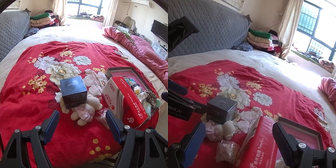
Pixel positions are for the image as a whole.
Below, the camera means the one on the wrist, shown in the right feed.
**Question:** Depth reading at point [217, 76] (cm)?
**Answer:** about 60.9 centimeters

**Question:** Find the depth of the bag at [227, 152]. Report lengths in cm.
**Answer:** about 21.5 centimeters

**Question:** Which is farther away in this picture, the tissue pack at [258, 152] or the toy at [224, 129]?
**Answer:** the toy

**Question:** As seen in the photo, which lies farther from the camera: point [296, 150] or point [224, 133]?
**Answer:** point [224, 133]

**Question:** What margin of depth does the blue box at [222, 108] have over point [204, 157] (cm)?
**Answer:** about 9.7 centimeters

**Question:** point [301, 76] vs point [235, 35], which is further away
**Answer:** point [235, 35]

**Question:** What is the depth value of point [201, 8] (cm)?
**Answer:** about 74.7 centimeters

